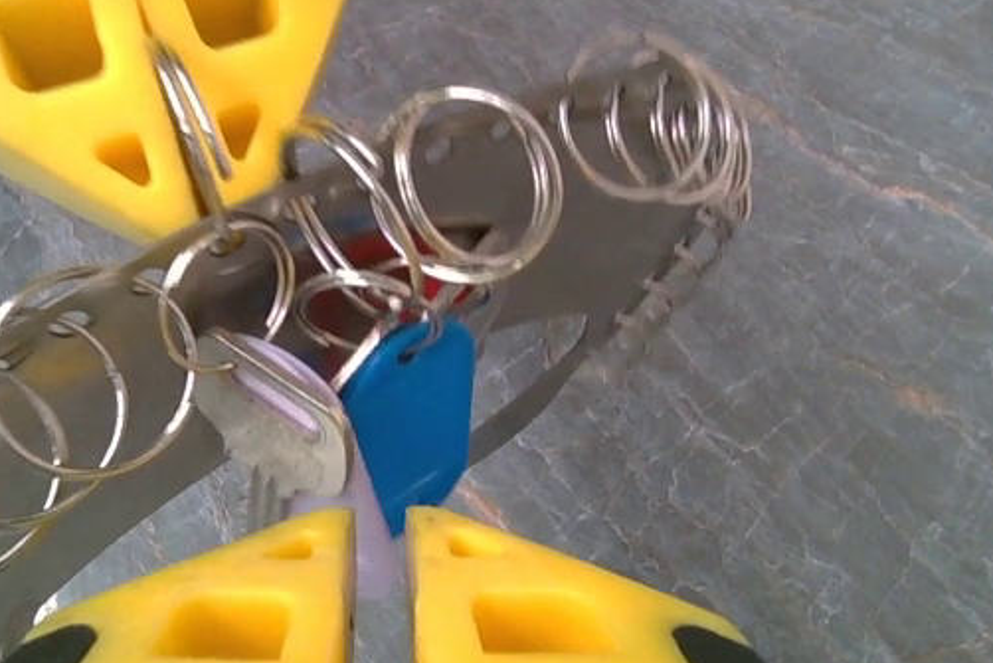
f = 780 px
Input: If the silver key blade were dragged vertically to the bottom of the photo, would the bottom-left quarter contain it?
Output: yes
Input: Suppose the wrist-camera picture is spun 180 degrees. Of the silver key blade or the red key located at x=368, y=254, which ends up closer to the image's bottom?
Output: the red key
Input: Which is safer from a crop that removes the top part of the photo, the silver key blade or the red key located at x=368, y=254?
Output: the silver key blade
